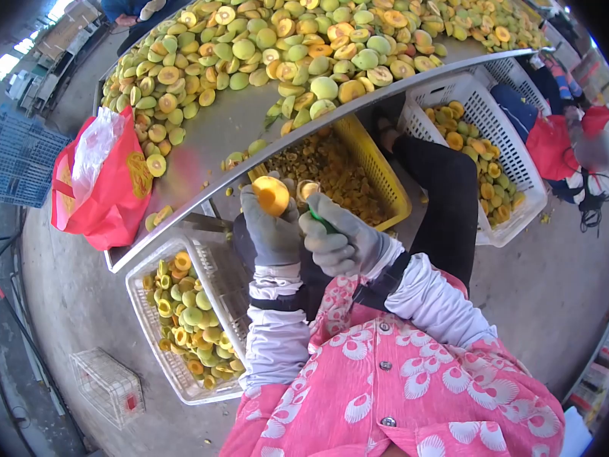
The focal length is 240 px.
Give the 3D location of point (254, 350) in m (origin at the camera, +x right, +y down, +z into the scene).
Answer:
(-0.075, 0.184, 0.313)

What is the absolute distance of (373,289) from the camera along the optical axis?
1.124ft

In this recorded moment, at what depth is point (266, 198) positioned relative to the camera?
36.2cm

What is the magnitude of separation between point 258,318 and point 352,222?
0.193 m

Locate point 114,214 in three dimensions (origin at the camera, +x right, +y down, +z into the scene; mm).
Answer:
(-499, -44, 470)

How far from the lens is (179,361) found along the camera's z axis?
69.0cm

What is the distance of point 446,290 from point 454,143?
58.7 centimetres

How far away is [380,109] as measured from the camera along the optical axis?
83.7 centimetres

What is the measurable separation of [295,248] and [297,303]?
0.085 meters

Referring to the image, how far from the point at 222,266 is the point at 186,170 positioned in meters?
0.356

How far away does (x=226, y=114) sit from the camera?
0.543 m

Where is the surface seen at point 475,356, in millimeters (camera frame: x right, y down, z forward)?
(201, 144, 187)

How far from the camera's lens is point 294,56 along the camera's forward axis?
48.2 cm

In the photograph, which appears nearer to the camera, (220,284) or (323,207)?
(323,207)

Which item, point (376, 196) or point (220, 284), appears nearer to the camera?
point (220, 284)

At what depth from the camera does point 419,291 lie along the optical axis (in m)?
0.291

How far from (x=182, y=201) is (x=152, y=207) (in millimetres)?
101

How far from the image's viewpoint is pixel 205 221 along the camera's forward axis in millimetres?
755

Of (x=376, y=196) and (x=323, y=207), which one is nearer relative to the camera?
(x=323, y=207)

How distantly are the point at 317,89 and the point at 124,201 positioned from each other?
0.540 meters

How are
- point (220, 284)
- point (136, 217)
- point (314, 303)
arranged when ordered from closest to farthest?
point (314, 303) < point (136, 217) < point (220, 284)

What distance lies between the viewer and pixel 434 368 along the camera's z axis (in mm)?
193

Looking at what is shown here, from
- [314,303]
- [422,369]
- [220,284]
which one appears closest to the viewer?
[422,369]
